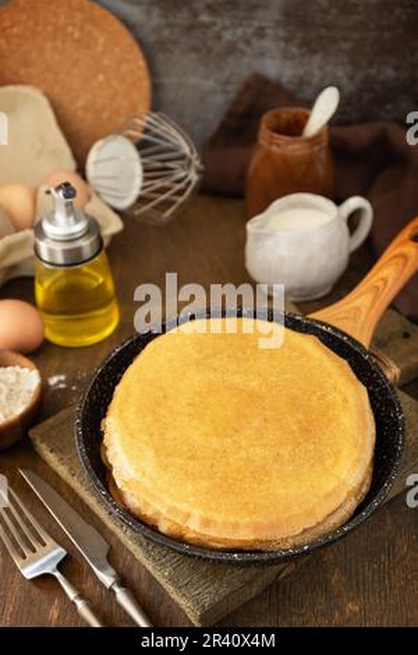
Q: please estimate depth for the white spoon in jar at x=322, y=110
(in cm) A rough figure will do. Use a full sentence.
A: The distance between the lens and the white spoon in jar at x=322, y=110 is 111 cm.
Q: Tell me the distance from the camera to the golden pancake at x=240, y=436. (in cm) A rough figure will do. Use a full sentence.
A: The photo places the golden pancake at x=240, y=436 at a depth of 87 cm.
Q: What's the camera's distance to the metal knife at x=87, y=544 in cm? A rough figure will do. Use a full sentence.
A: In this image, the depth of the metal knife at x=87, y=544 is roughly 91 cm.
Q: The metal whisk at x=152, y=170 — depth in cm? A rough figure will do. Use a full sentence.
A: The metal whisk at x=152, y=170 is at a depth of 126 cm.
